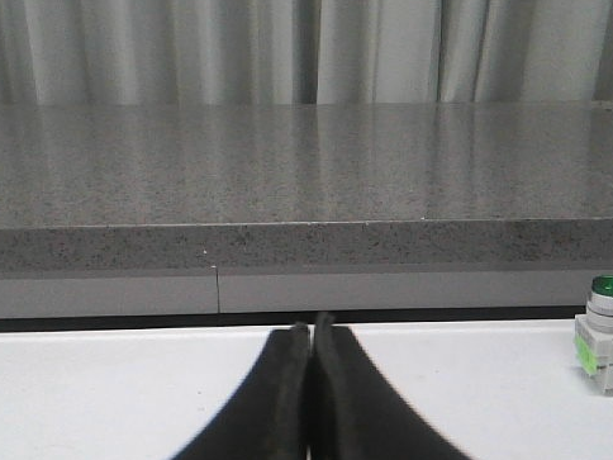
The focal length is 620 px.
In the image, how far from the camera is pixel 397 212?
538 mm

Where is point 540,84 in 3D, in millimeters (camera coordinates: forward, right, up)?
(1159, 435, 271)

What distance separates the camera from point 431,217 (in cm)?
52.2

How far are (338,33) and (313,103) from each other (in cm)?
13.1

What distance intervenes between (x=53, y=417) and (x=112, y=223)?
16.0 centimetres

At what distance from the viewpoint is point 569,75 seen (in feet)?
3.73

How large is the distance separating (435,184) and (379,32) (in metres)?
0.55

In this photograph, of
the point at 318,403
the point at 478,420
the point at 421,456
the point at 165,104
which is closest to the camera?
the point at 421,456

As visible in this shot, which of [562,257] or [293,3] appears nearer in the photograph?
[562,257]

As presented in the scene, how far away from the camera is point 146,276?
1.765 ft

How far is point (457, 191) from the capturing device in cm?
59.0

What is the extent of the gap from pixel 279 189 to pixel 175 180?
0.12 meters

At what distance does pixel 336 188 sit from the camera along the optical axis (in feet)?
2.01

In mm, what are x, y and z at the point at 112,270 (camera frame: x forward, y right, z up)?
(529, -165, -34)

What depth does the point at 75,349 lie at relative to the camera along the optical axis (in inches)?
20.40

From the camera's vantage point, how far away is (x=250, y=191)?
23.71 inches

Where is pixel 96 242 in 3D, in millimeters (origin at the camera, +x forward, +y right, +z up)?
(517, -174, -10)

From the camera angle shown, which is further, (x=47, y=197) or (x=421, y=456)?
(x=47, y=197)

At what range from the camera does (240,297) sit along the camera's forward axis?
1.809 ft

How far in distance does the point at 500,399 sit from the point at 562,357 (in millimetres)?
83

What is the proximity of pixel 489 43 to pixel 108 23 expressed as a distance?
65.5cm

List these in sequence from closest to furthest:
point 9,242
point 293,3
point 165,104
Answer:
point 9,242
point 293,3
point 165,104

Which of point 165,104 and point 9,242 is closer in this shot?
point 9,242
